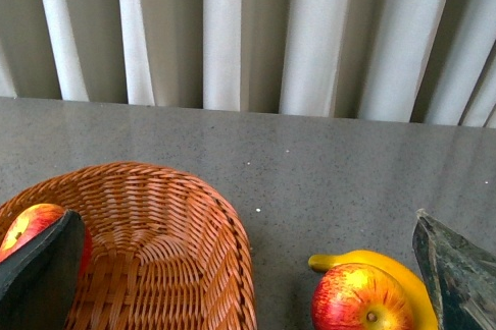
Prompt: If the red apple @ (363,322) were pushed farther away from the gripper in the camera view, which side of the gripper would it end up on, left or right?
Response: Right

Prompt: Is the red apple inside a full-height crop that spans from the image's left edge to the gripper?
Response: No

